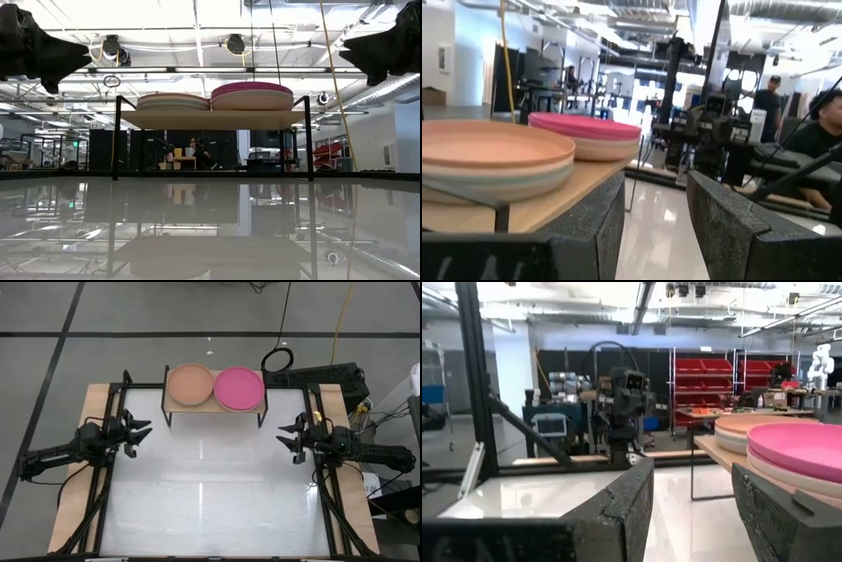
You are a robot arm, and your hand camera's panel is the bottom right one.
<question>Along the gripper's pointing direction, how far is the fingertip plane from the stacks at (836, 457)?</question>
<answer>Still 18.0 centimeters.</answer>
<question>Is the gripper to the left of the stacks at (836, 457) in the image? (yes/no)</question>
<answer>yes</answer>
